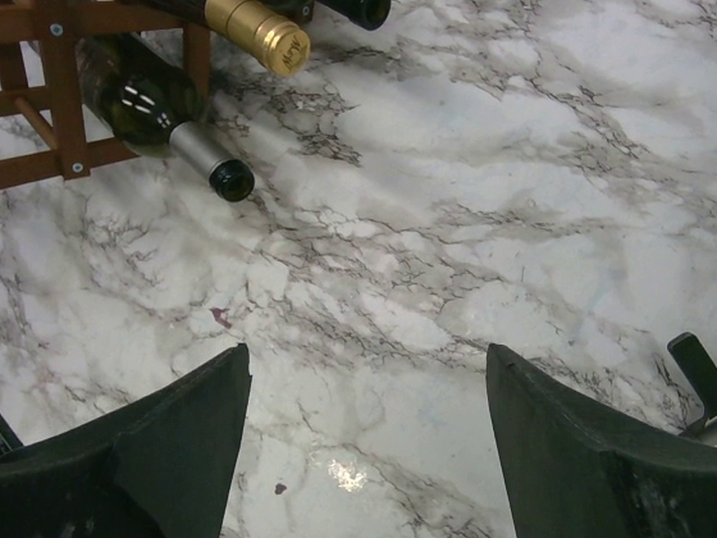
1. Where would the bottle at (x=144, y=96) land, top or bottom, once the image is given a quarter-turn counterclockwise?
Bottom
2. Sorting the image centre and the bottle at (x=144, y=96) by x ascending, which comes first, the centre or the object?
The object
3. Swinging the camera right or left would put the wine rack at (x=18, y=12) closer to the centre of view. Which is it?
Left
